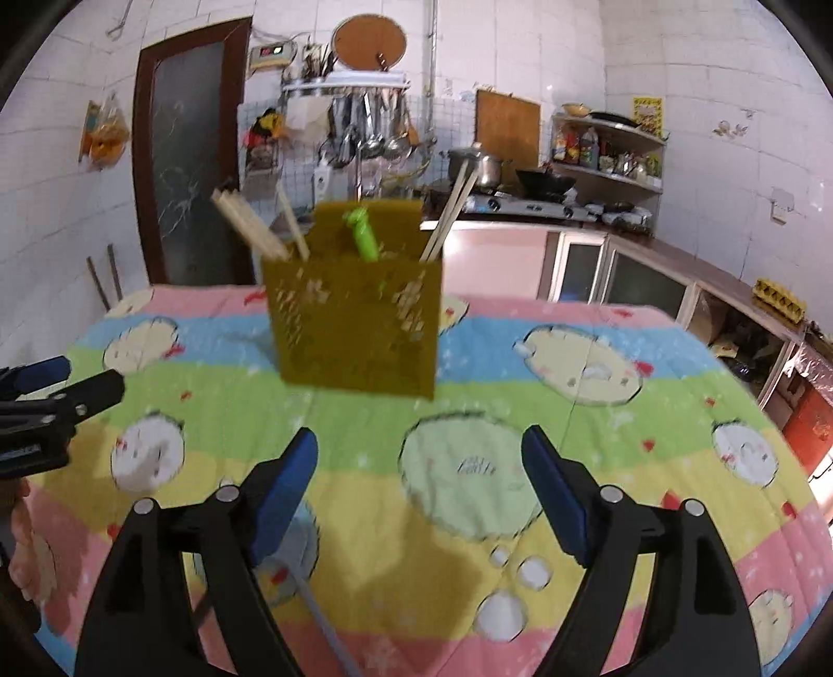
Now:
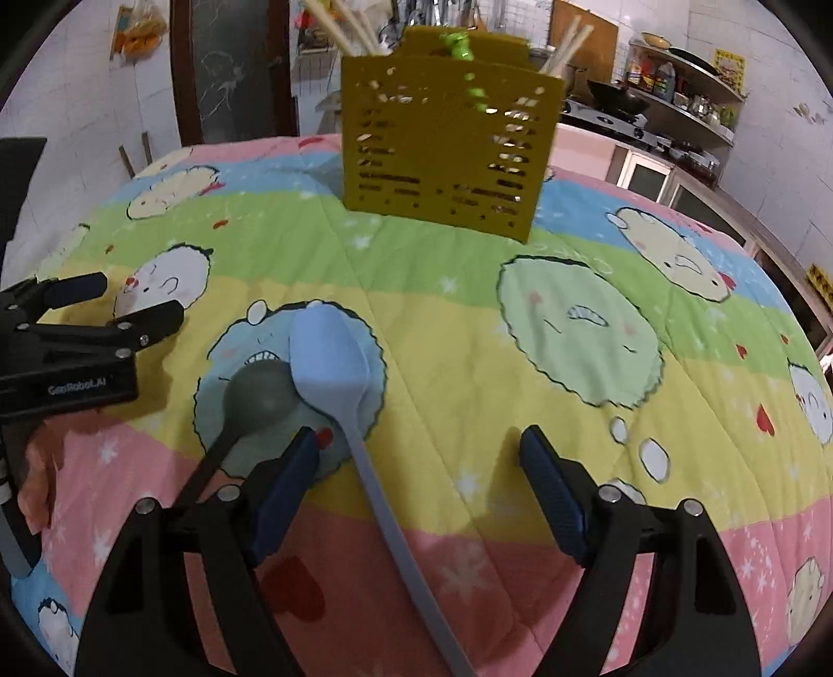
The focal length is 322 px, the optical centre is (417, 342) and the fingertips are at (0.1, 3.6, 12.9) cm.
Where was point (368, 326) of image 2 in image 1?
[304, 499]
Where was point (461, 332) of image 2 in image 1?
[371, 498]
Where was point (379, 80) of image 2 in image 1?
[292, 281]
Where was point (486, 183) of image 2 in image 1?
[390, 359]
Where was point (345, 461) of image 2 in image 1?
[295, 592]
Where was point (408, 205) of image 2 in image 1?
[333, 380]
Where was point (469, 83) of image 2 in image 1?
[364, 278]
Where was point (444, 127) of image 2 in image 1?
[349, 318]
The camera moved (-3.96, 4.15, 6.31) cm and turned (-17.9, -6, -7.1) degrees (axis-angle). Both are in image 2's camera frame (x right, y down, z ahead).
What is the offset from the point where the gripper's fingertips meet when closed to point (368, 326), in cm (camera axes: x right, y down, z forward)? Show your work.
Same point in image 1: (304, 499)
Lens distortion: too large to triangulate
Depth by eye ≈ 15.8 cm
Right of the camera = (x − centre x) × depth / focal length = (368 − 417) × 15.8 / 322 = -2.4 cm
Down from the camera = (y − centre y) × depth / focal length = (326 − 342) × 15.8 / 322 = -0.8 cm
From the fingertips = (right, down, depth) − fingertips = (-2.4, -0.8, 15.8) − (0.1, 3.6, 12.9) = (-2.5, -4.4, 2.9) cm
Between the fingers? no
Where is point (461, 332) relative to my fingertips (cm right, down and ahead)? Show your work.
Same point in image 1: (371, 498)
Lens distortion: too large to triangulate
Depth by eye ≈ 15.8 cm
Right of the camera = (x − centre x) × depth / focal length = (461 − 417) × 15.8 / 322 = 2.2 cm
Down from the camera = (y − centre y) × depth / focal length = (332 − 342) × 15.8 / 322 = -0.5 cm
From the fingertips = (right, down, depth) − fingertips = (2.2, -0.5, 15.8) − (0.1, 3.6, 12.9) = (2.1, -4.1, 2.9) cm
Between the fingers? no
